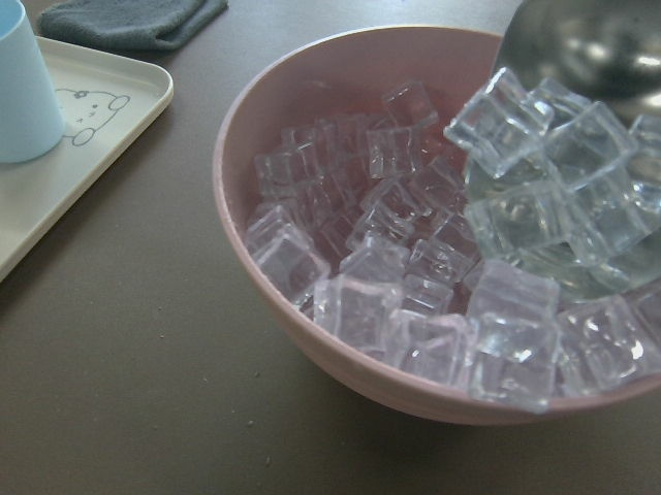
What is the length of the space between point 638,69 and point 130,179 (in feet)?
0.930

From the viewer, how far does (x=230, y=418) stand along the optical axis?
0.226 meters

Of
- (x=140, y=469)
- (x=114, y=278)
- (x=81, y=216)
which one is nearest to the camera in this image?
(x=140, y=469)

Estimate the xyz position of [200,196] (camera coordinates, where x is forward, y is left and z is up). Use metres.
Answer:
(0.309, 0.084, 0.035)

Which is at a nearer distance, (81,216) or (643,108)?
(643,108)

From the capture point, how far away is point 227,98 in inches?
14.54

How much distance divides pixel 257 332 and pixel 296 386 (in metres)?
0.036

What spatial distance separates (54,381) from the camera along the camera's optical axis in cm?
23.6

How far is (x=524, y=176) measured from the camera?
17.0 cm

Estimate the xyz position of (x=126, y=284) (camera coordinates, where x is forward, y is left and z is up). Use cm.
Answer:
(27.0, 11.5, -1.9)

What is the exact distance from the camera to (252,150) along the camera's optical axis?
0.212 m

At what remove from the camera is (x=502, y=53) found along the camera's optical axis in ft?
0.629

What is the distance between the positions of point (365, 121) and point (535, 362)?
0.521 feet

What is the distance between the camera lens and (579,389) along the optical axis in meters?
0.132

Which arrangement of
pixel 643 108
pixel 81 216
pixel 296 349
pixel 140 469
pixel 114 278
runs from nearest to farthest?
pixel 643 108, pixel 140 469, pixel 296 349, pixel 114 278, pixel 81 216

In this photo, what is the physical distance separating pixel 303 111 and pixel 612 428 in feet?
0.688

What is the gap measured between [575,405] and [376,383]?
0.054 meters

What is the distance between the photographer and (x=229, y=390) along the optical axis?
23.4 centimetres

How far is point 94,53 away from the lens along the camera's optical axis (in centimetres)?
38.6

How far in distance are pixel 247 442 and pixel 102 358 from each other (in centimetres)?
8.8

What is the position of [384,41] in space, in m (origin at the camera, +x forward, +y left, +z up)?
(0.242, -0.027, 0.105)

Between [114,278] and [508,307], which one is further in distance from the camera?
[114,278]
